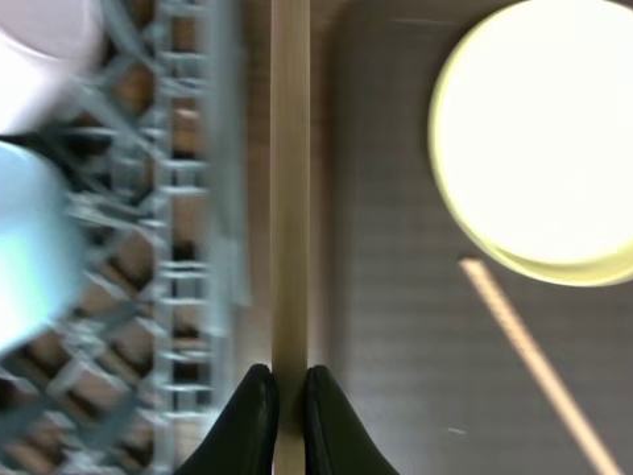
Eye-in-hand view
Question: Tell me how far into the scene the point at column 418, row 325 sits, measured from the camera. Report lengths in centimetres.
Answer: 28.5 cm

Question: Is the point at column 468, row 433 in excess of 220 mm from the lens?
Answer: yes

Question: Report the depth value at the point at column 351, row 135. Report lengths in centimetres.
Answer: 28.4 cm

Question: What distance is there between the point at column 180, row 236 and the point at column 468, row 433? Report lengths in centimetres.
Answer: 22.6 cm

